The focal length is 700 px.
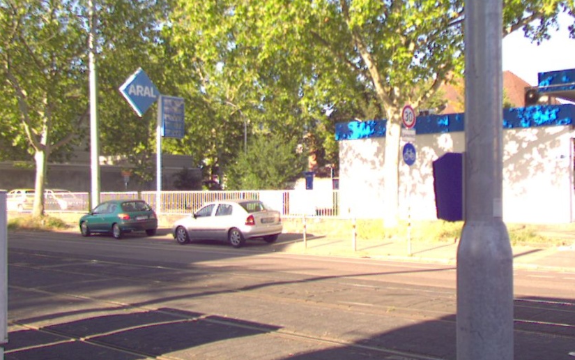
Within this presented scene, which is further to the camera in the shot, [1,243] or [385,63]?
[385,63]

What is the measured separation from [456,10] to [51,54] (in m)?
34.4

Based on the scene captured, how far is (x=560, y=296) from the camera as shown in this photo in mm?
9167

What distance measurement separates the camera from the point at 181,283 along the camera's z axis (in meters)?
10.9

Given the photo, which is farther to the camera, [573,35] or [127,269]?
[573,35]

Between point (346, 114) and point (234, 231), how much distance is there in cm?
5090

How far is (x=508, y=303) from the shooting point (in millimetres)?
8632

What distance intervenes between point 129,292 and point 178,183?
4559 centimetres

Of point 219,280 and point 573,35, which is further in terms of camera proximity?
point 573,35

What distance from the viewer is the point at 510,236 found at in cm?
1898

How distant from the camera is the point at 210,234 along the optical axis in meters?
22.1

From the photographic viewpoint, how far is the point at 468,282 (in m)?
11.3

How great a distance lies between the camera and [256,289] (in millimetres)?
10070

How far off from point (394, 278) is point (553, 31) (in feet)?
40.4

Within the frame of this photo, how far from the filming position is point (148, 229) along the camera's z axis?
26144 millimetres

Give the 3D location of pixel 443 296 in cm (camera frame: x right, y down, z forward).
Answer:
(210, 152, 931)

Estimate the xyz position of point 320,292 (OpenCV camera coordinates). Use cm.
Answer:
(46, 151, 960)

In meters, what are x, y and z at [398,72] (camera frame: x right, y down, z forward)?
(3.35, -3.14, 20.89)

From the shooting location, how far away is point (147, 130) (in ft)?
175

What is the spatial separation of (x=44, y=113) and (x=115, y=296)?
29540mm

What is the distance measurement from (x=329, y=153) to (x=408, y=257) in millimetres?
42430

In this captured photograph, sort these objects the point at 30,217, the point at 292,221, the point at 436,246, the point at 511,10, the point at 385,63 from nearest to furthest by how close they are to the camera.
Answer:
the point at 511,10 < the point at 436,246 < the point at 385,63 < the point at 292,221 < the point at 30,217

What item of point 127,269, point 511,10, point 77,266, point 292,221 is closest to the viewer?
point 511,10
